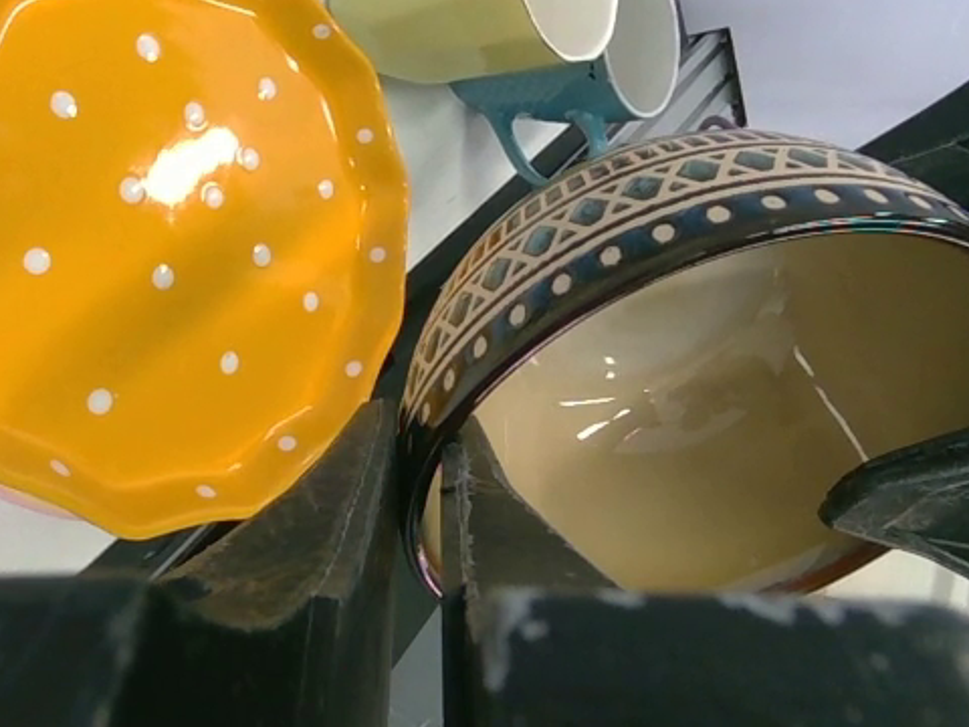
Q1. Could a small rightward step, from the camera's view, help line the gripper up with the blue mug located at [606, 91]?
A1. Yes.

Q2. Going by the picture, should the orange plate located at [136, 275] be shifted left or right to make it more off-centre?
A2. Left.

